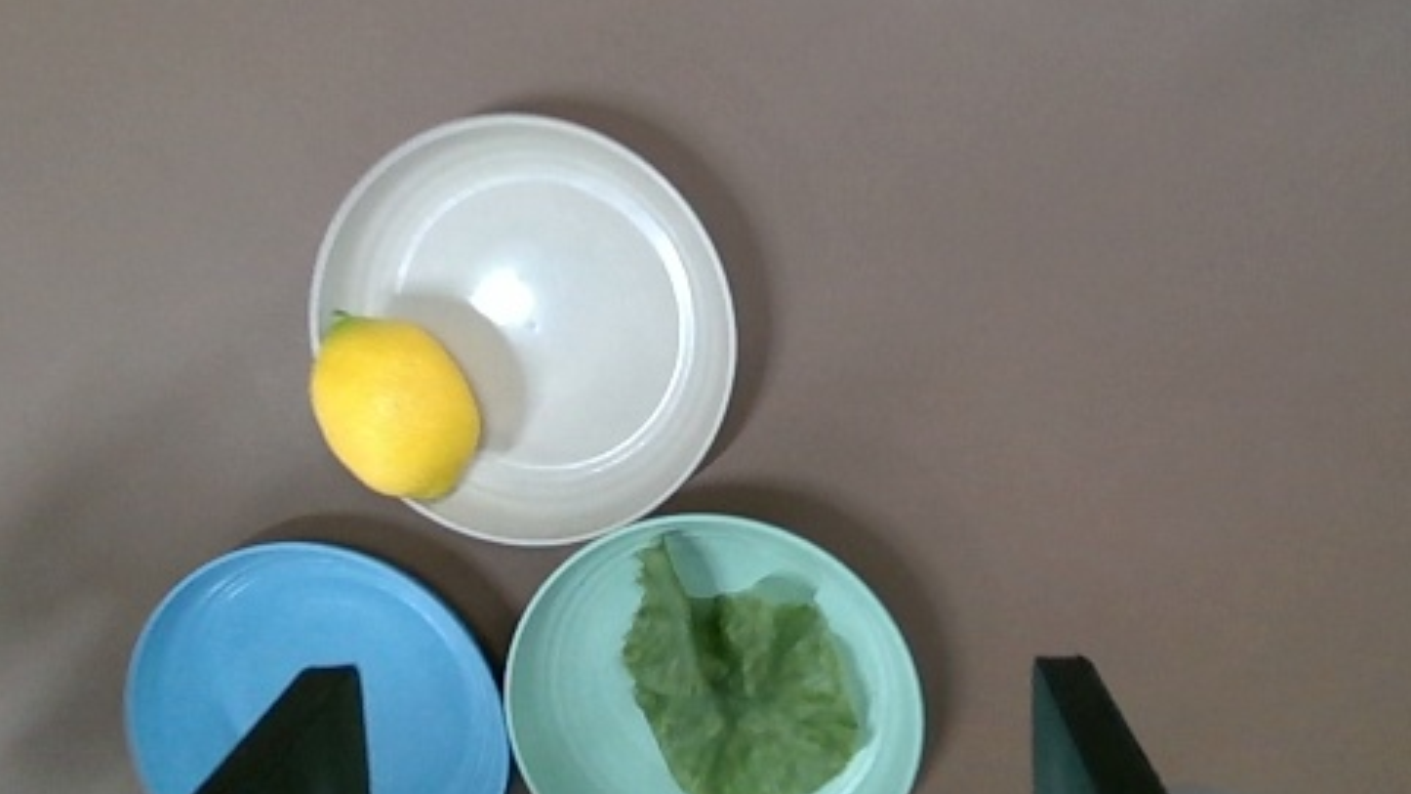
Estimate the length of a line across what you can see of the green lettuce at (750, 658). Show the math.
Physical span ≈ 9.9 cm
Edges: (645, 712), (825, 621)
Span in pixels = sqrt((825 - 645)^2 + (712 - 621)^2) = 202 px
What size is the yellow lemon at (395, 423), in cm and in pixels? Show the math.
Physical span ≈ 7.6 cm
Edges: (395, 320), (395, 493)
Span in pixels = 493 - 320 = 173 px
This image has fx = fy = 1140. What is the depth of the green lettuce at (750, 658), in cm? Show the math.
Distance = focal length * physical span / span in pixels = 1140 * 9.9 / 202 = 55.9 cm
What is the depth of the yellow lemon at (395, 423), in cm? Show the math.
Distance = focal length * physical span / span in pixels = 1140 * 7.6 / 173 = 50.1 cm
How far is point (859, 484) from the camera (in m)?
0.527
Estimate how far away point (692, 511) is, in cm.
53.8
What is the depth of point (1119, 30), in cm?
48.0
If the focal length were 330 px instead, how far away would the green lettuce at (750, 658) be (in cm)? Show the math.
Distance = focal length * physical span / span in pixels = 330 * 9.9 / 202 = 16.2 cm
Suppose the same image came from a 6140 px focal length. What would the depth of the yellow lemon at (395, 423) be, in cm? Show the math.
Distance = focal length * physical span / span in pixels = 6140 * 7.6 / 173 = 269.7 cm
